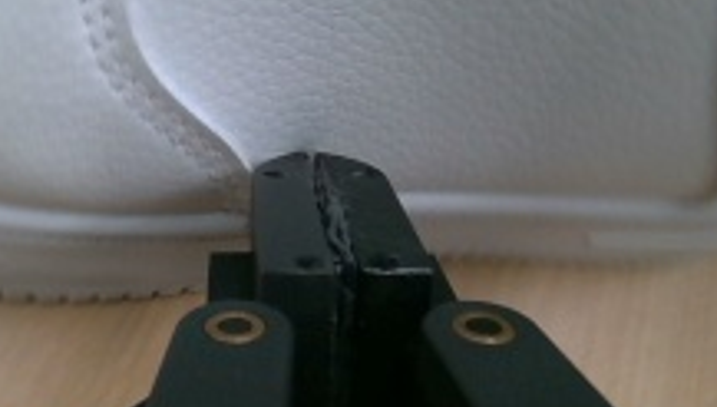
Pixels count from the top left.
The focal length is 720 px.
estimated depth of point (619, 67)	12.9cm
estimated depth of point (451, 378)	6.8cm
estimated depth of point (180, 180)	10.4cm
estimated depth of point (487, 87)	12.6cm
